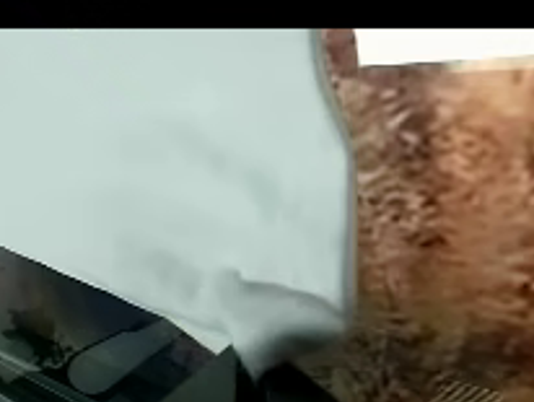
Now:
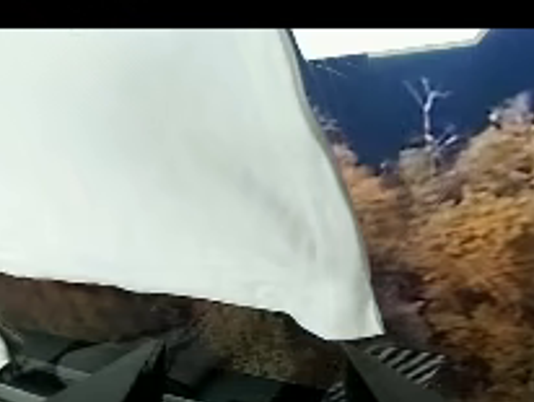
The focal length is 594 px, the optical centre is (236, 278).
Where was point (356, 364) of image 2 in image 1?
on the gripper
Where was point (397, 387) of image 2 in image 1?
on the gripper
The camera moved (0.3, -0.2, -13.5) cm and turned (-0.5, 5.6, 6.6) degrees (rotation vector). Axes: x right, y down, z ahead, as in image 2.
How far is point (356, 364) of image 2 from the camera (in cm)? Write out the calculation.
Match in image 1: it moves with the camera, so can't triangulate
Estimated depth ≈ 15.1 cm
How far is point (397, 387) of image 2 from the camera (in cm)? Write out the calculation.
Match in image 1: it moves with the camera, so can't triangulate
Estimated depth ≈ 13.3 cm
